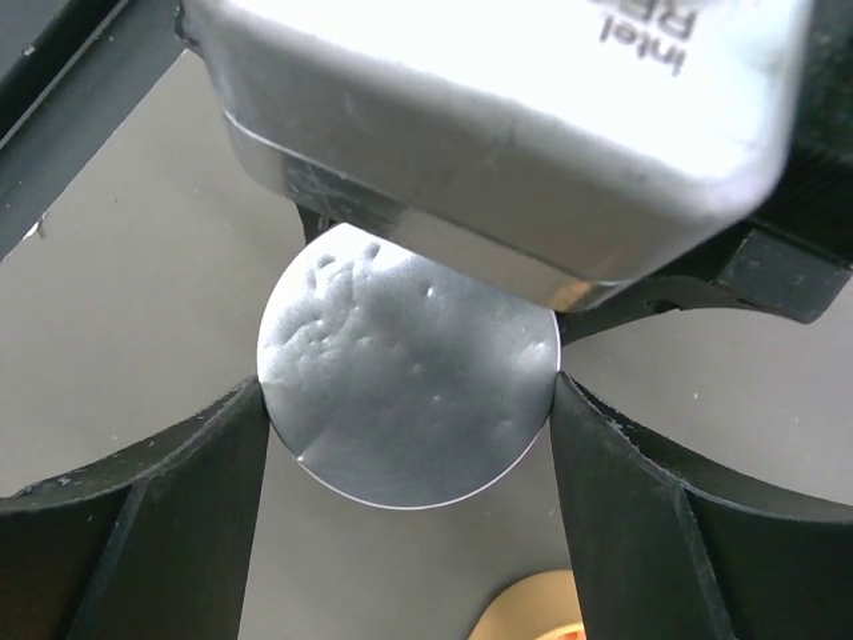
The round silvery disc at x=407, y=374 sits 14 mm from the gripper's fingertips.
